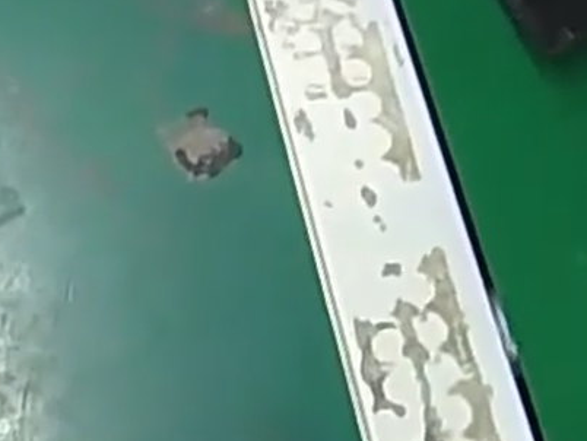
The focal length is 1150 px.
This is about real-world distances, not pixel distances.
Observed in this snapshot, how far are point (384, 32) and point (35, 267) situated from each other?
121 mm

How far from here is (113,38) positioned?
32.1cm

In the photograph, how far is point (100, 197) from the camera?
304 mm

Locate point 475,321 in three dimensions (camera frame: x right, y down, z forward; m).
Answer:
(0.047, 0.026, 0.300)

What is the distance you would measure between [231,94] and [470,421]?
0.11 meters

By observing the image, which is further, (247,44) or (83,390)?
(247,44)

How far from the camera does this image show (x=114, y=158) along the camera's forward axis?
308mm

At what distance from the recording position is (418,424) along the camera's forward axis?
0.29 m

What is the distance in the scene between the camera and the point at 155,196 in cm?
30.6

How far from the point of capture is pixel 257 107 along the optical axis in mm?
316

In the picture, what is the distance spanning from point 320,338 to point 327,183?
43mm

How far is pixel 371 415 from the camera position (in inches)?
11.36

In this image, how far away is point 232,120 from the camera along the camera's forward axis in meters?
0.31

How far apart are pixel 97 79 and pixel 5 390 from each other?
0.09m

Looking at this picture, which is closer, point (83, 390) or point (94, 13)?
point (83, 390)

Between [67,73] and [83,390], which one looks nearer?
[83,390]

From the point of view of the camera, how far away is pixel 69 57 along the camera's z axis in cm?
31.7

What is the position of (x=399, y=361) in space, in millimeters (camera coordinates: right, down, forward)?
(27, 35, 293)

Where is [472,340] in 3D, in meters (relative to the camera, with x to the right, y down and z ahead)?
(0.046, 0.031, 0.298)

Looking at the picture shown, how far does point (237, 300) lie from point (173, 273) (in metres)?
0.02

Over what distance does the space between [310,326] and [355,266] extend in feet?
0.07
